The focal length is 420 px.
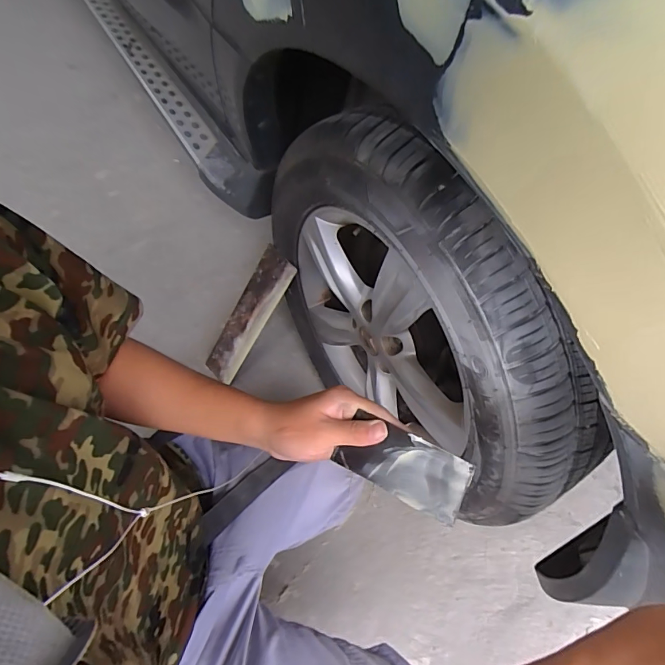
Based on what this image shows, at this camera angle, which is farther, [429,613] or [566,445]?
[429,613]

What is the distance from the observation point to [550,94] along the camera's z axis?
0.730 feet

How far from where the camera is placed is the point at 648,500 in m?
0.32

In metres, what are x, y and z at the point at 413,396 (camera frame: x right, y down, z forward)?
(0.123, 0.097, 0.640)

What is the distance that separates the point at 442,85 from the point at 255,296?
0.67 metres

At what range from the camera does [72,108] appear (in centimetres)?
150.0

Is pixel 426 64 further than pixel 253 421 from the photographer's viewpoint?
No

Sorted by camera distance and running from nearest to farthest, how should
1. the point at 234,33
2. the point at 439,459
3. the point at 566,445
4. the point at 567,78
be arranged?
the point at 567,78 → the point at 439,459 → the point at 566,445 → the point at 234,33

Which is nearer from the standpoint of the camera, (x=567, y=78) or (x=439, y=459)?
(x=567, y=78)

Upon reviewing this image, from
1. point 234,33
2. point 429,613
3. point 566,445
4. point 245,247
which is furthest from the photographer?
point 245,247

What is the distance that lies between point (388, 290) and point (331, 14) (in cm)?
33.0

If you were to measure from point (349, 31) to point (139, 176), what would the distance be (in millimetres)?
1226

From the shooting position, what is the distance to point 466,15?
0.783ft

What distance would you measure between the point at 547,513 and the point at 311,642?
0.60 m

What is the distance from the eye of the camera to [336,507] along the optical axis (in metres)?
0.75

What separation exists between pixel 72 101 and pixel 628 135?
6.040 ft

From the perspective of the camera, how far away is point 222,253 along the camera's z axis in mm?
1204

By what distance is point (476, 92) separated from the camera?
25.8 cm

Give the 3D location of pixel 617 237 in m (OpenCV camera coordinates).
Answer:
(0.157, -0.052, 0.233)

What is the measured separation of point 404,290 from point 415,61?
295mm

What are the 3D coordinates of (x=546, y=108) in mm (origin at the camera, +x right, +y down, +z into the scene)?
(115, -121, 228)

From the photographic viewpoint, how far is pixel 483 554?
33.54 inches

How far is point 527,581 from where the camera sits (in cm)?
82.9
